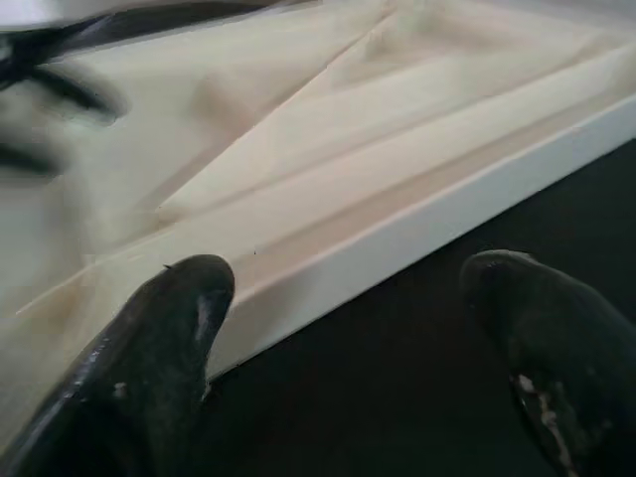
Input: Find the distance between the surface at (186, 391) and the camera. Report lengths in millimeters.
Output: 71
Input: Would you say the surface at (501, 324) or the surface at (146, 383) is farther from the camera?
Output: surface at (501, 324)
Input: i need the depth for the surface at (146, 375)
Report lengths in millimeters.
Output: 61
Input: From this vantage point, how far off is the surface at (466, 238)? Report lengths in millimeters.
Output: 189
Input: Range to the surface at (554, 296)? Report lengths in millimeters.
Output: 72
Input: Tell me how far into the scene the surface at (546, 341) sits, measured from the camera. Report lengths in millimeters.
Output: 69
